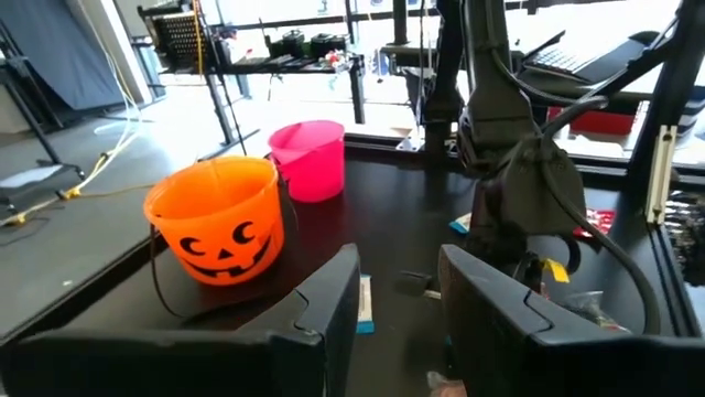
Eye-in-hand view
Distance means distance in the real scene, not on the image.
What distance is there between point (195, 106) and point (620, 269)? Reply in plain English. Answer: I get 4.335 meters.
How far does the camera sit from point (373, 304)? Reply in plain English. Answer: Roughly 0.448 meters.
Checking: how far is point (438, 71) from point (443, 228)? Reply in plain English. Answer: 0.269 meters or so.
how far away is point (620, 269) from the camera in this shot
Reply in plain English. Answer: It's 0.451 meters away.
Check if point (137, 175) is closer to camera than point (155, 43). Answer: No
